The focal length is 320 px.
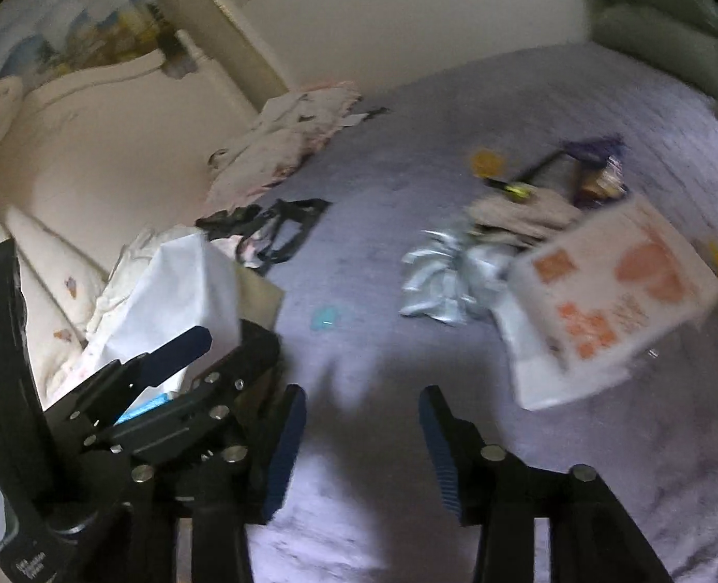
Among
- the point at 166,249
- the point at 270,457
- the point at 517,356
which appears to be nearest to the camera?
the point at 270,457

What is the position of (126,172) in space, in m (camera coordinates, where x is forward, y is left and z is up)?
(0.659, 0.636, 0.339)

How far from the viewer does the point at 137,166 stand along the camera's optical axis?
2.266ft

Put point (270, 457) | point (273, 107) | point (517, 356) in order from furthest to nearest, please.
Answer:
point (273, 107) > point (517, 356) > point (270, 457)

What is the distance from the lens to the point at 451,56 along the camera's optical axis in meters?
0.846

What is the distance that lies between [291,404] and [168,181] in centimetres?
94.2

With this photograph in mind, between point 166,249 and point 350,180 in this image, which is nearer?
point 166,249

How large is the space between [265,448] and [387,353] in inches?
8.25

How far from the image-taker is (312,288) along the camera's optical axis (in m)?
0.403

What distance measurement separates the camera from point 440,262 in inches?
10.60

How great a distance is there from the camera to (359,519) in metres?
0.192

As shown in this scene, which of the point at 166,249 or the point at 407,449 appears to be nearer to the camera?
the point at 407,449

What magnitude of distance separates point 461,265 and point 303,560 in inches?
10.85

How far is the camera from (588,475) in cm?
5.7

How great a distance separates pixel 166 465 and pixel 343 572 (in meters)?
0.187

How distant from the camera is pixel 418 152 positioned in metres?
0.502

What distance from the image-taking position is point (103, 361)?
1.095 ft

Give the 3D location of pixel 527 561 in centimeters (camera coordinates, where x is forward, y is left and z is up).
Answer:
(3.7, -3.2, -5.0)

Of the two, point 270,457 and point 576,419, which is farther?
point 576,419

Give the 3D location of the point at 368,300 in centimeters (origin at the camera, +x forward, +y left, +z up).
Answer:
(33.5, -1.0, -0.9)

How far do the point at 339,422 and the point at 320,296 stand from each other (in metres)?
0.167

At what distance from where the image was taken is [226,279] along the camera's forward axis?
1.028 feet

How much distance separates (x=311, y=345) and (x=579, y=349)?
26.0cm
